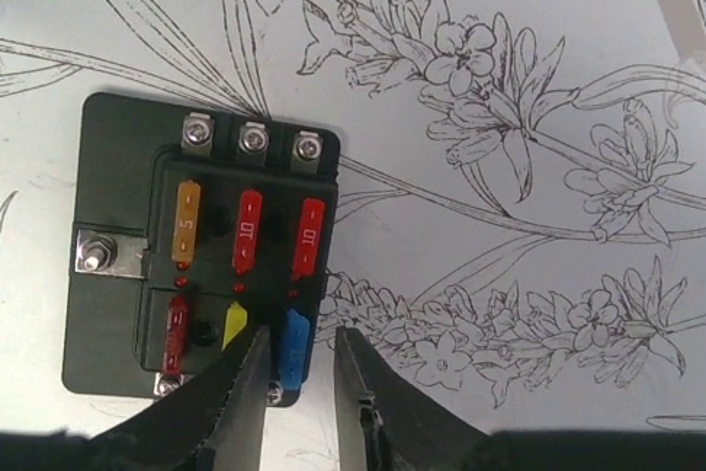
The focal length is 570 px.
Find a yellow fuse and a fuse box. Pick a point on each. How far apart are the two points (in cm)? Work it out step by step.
Yellow fuse: pixel (191, 191), depth ≈ 14.2 cm
Fuse box: pixel (204, 220), depth ≈ 14.8 cm
Gap in the image plane ≈ 0.7 cm
Depth gap = 14.8 − 14.2 = 0.6 cm
Straight-line distance = √(gap in the image plane² + depth gap²) = √(0.7² + 0.6²) = 0.9 cm
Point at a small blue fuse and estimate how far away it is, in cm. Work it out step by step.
Position in the image: (294, 343)
Edge pixels: (286, 390), (299, 314)
Size in the image = √((299 − 286)² + (390 − 314)²) = 77 px
Real size ≈ 2.2 cm
Distance = focal length × real size / size in the image = 570 × 2.2 / 77 = 16.3 cm
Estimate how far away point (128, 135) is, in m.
0.15
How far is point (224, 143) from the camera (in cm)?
15.6
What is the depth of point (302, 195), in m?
0.15
